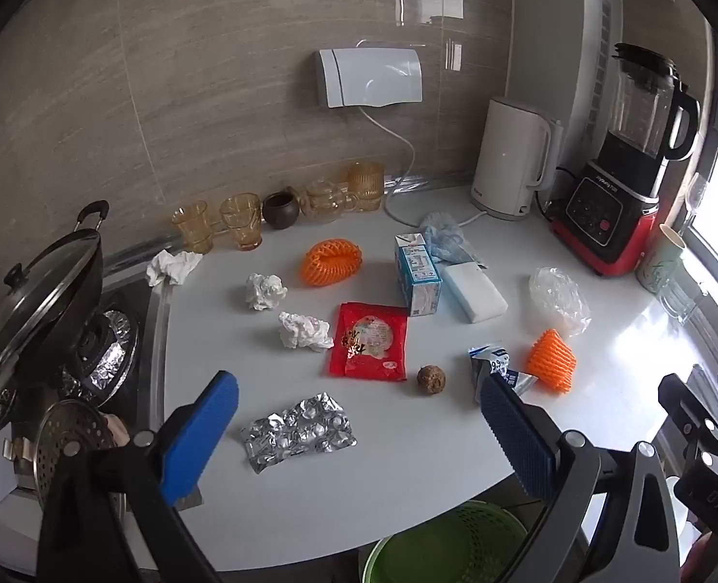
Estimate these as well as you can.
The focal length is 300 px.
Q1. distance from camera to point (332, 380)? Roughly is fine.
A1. 34 cm

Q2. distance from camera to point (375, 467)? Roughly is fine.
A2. 27 cm

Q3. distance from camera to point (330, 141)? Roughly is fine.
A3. 53 cm

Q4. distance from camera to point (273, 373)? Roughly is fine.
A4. 35 cm

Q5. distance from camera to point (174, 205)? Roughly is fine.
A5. 49 cm

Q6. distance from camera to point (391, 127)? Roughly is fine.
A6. 54 cm

